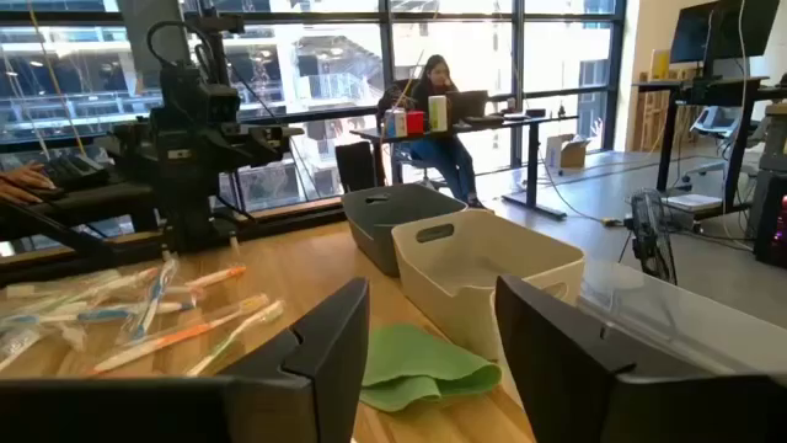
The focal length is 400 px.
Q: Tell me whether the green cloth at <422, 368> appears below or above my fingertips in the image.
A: Below
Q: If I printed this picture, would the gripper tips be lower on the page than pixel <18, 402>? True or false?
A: False
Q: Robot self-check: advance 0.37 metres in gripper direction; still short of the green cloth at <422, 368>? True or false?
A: False
